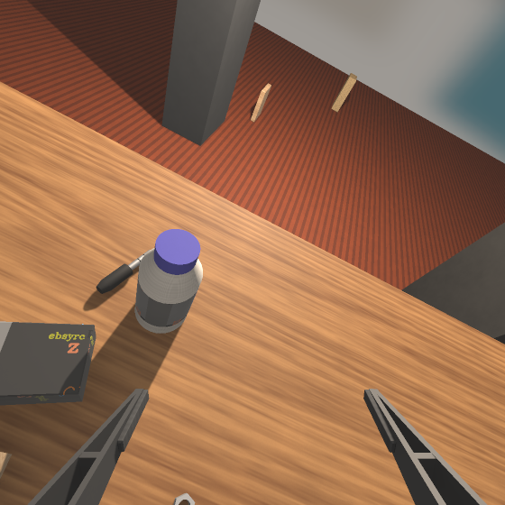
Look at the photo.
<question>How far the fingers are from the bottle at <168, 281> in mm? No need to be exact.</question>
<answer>115 millimetres away.</answer>
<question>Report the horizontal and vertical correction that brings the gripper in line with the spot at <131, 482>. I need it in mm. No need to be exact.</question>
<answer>Shift it 83 millimetres left and 121 millimetres down.</answer>
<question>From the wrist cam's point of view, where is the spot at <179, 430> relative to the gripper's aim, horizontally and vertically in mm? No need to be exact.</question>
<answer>The offset is 57 millimetres left and 110 millimetres down.</answer>
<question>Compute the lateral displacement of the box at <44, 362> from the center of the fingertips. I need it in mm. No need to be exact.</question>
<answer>Close to 140 millimetres left.</answer>
